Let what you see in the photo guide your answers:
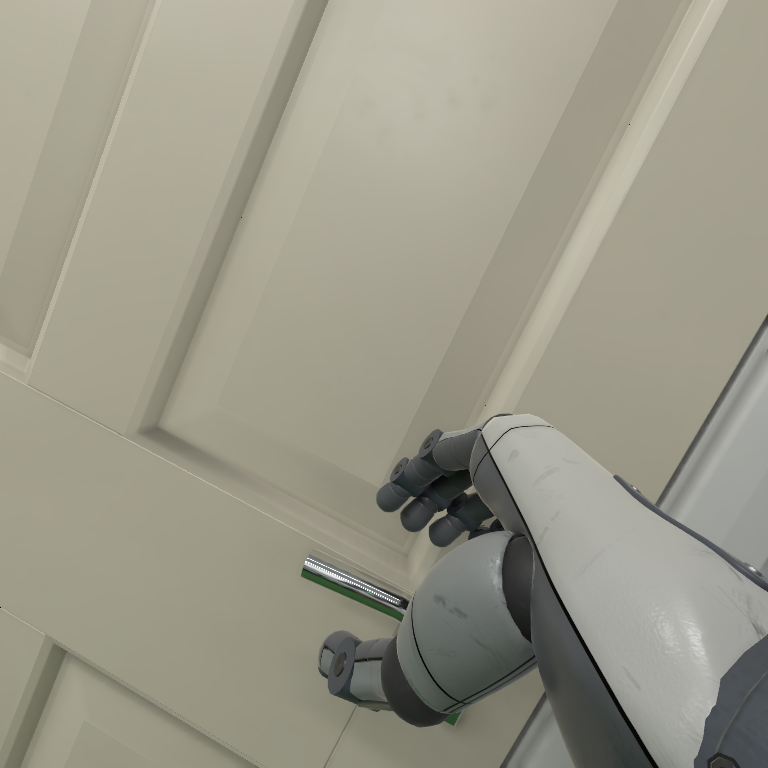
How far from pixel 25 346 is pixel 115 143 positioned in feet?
0.565

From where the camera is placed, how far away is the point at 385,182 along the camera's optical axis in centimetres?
26.2

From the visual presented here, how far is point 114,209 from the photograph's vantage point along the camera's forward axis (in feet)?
0.936

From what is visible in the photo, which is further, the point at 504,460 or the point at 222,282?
the point at 222,282

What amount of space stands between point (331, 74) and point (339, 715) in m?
0.446

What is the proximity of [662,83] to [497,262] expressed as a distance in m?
0.138

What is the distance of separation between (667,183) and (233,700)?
0.458 meters

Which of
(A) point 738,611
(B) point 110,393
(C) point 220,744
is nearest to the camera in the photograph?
(A) point 738,611

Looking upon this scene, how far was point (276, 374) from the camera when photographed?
0.281m

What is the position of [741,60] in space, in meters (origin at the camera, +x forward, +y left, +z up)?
(0.226, -0.202, 0.183)

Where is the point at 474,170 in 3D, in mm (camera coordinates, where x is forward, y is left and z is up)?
(254, -57, 136)

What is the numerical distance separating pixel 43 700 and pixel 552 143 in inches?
22.69

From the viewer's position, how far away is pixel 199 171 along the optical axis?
275mm

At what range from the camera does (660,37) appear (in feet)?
0.791

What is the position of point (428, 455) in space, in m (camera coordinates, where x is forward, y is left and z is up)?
(0.175, -0.020, -0.031)

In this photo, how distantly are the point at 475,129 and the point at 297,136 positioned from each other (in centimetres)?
11.9

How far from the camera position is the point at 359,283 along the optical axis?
0.269 m

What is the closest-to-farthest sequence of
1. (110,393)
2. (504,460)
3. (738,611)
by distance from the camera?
(738,611), (504,460), (110,393)

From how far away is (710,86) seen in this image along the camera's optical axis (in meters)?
0.229

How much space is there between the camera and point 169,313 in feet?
0.936

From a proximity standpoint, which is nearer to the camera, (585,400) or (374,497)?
(585,400)

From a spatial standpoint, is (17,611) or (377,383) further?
(17,611)

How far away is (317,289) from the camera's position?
273 mm
